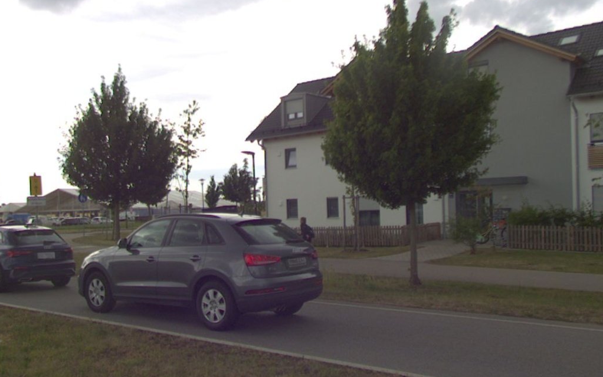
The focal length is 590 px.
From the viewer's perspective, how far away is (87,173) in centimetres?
2077

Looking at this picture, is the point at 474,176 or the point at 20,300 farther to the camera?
the point at 474,176

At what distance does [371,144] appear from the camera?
44.8 ft

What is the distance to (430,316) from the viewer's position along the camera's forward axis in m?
8.98

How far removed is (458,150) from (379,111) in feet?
6.66

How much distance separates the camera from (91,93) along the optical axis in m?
21.7

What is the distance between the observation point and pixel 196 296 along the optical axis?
7.86 m

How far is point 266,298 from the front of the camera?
743cm

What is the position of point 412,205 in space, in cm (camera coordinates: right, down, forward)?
(267, 41, 1502)

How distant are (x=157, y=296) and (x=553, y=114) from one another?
22.8 metres

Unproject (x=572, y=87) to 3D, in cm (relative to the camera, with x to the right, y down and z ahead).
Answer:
(1100, -403, 2638)

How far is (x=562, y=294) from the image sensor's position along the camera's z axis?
14.0 m

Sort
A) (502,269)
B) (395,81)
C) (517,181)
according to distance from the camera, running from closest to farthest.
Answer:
(395,81) → (502,269) → (517,181)

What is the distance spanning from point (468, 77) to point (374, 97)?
2.70 meters

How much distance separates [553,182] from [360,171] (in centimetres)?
1518

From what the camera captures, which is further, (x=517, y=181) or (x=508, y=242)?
(x=517, y=181)

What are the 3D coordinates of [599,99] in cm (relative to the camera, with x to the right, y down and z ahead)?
(1184, -345, 2597)

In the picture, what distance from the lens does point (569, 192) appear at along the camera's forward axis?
26.5 m

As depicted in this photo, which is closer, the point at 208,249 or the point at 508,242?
the point at 208,249

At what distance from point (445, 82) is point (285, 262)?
8034 millimetres

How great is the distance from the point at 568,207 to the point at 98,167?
19350 millimetres

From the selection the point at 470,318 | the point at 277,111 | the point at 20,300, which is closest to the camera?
the point at 470,318

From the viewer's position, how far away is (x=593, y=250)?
22456 mm
